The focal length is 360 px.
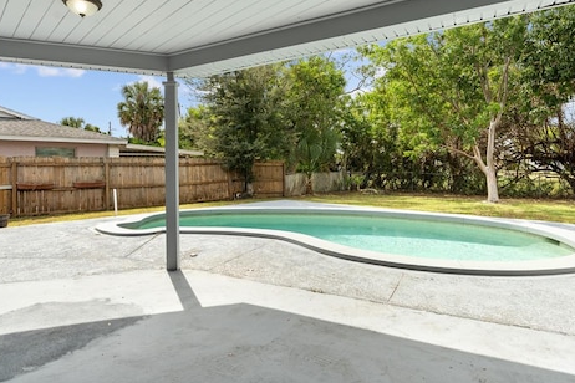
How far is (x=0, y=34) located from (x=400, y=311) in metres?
4.39

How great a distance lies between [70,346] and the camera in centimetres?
258

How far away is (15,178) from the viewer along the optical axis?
890 centimetres

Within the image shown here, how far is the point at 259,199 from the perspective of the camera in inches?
517

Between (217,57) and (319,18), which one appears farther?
(217,57)

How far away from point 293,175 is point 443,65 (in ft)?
21.8

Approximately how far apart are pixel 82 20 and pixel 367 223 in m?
7.52

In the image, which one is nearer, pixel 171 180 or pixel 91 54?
pixel 91 54

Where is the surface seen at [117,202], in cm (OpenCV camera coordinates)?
(-504, 30, 1059)

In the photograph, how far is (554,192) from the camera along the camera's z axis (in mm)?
12312

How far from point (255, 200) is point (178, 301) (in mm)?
9378

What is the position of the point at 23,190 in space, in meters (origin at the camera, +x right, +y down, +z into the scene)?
(-6.73, -0.02, 9.03)

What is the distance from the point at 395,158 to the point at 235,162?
713cm

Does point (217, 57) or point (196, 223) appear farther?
point (196, 223)

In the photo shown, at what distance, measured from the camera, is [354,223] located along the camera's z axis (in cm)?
922

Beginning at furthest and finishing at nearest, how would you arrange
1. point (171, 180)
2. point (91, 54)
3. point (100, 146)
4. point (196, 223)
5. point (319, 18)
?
1. point (100, 146)
2. point (196, 223)
3. point (171, 180)
4. point (91, 54)
5. point (319, 18)

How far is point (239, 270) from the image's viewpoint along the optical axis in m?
4.36

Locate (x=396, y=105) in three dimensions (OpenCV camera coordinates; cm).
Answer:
(391, -312, 1283)

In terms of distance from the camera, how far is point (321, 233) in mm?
8579

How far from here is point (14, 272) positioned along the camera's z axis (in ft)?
14.0

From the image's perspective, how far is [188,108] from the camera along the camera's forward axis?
16212 millimetres

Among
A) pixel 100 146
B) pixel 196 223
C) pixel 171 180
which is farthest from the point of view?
pixel 100 146

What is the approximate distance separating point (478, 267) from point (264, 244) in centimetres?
287
